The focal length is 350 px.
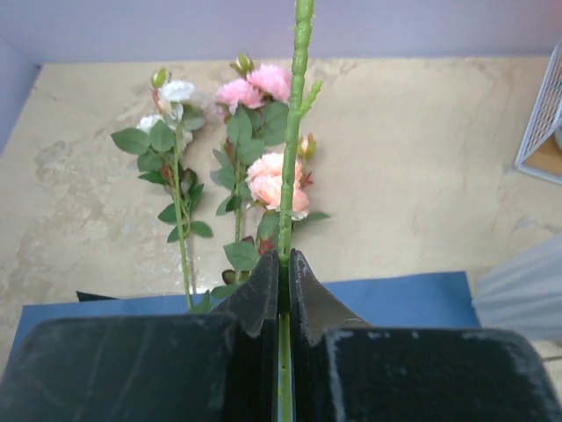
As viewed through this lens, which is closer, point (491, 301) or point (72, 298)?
point (491, 301)

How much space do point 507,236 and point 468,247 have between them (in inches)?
1.87

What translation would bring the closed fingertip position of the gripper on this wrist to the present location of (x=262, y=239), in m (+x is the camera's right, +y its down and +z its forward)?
(-0.029, 0.009, 0.254)

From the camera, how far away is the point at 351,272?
1.360 feet

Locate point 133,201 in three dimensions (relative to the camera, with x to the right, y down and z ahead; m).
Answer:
(-0.222, -0.021, 0.495)

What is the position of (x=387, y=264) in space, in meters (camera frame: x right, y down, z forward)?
(0.119, 0.057, 0.412)

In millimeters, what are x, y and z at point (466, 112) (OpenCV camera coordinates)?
(244, -142, 468)

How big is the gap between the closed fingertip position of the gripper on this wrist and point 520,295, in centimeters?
22.8

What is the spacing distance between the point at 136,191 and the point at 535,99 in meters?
0.567

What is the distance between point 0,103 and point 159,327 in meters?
0.766

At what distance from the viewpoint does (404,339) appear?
0.033 m

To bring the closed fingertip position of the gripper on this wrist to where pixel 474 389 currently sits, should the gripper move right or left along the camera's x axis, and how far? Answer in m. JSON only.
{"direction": "right", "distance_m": 0.018}

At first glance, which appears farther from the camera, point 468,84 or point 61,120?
point 61,120

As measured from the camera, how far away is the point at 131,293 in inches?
17.59

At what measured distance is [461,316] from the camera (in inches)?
14.91

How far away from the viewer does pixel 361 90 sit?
504 mm

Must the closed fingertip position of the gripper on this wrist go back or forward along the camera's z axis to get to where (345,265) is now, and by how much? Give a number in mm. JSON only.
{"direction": "forward", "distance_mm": 269}

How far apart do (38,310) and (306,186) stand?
37.5 cm

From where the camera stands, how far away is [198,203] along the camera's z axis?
18.82 inches

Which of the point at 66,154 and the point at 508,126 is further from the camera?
the point at 66,154

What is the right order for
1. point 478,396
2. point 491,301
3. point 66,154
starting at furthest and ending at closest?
point 66,154 → point 491,301 → point 478,396

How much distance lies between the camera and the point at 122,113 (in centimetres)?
55.6

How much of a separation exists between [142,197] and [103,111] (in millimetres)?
188

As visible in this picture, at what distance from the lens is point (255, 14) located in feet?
1.598

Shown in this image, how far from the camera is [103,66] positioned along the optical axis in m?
0.602

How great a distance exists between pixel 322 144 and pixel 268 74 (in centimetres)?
12.1

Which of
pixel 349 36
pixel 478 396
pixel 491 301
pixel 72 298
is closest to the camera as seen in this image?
pixel 478 396
